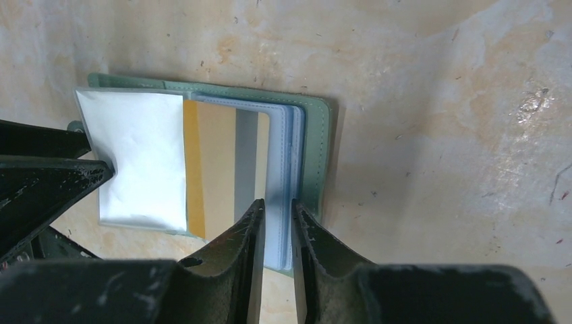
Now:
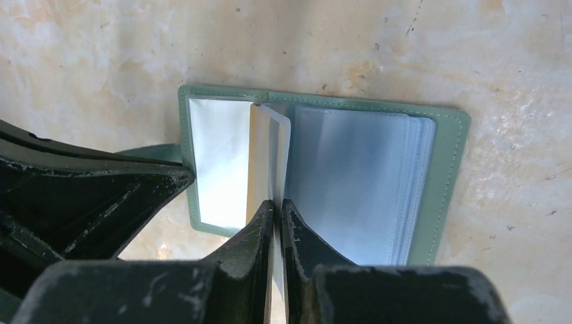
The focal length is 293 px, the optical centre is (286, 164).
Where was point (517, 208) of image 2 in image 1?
[376, 171]
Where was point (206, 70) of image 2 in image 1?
[115, 58]
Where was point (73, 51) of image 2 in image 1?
[20, 51]
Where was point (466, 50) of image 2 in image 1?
[306, 14]
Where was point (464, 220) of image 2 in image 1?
[334, 187]
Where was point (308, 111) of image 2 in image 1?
[191, 88]
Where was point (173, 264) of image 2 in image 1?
on the gripper
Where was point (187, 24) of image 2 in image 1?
[95, 17]
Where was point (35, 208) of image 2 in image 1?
out of view
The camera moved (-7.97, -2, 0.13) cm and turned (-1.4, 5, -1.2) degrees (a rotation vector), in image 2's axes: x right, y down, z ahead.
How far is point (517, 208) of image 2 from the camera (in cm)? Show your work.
In image 1: (376, 171)
Lens distortion: small
Without the rotation = (376, 171) rotated by (1.4, -5, 1.2) degrees = (349, 165)
Parallax in x = 349 - 517 = -168 px
Pixels from centre = 349 - 286 = 63 px
Depth = (focal length × move right - pixels from centre × move ahead) / parallax = (293 × (-7.97) - 63 × 0.13) / (-168) = (-2335.21 - 8.19) / (-168) = -2343.4 / (-168) = 13.9 cm
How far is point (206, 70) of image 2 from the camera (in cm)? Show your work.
In image 1: (115, 58)
Lens distortion: small
Without the rotation = (115, 58) rotated by (1.4, -5, 1.2) degrees = (79, 39)
Parallax in x = 79 - 206 = -127 px
Pixels from centre = 79 - 286 = -207 px
Depth = (focal length × move right - pixels from centre × move ahead) / parallax = (293 × (-7.97) - (-207) × 0.13) / (-127) = (-2335.21 - (-26.91)) / (-127) = -2308.3 / (-127) = 18.2 cm
